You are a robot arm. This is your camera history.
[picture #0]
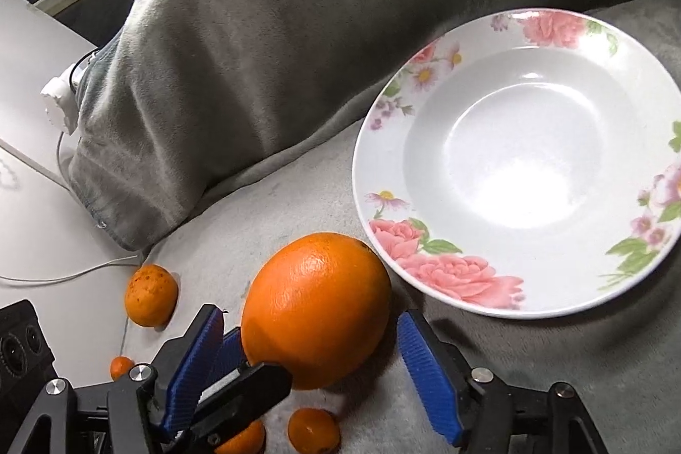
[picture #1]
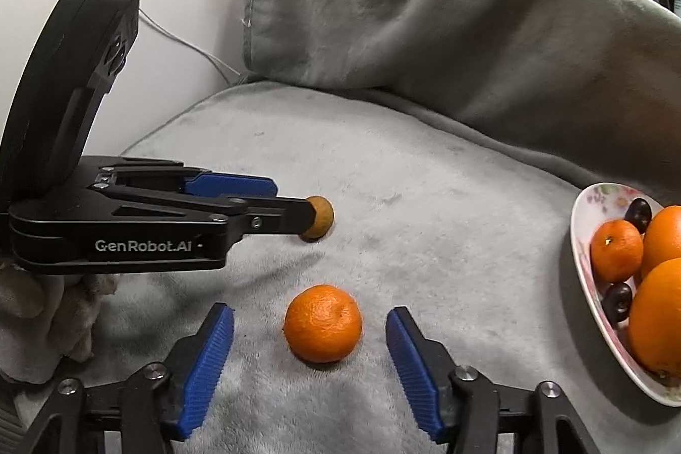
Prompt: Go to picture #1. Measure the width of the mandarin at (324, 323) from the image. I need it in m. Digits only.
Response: 0.037

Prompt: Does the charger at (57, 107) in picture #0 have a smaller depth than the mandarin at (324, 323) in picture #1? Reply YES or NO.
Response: NO

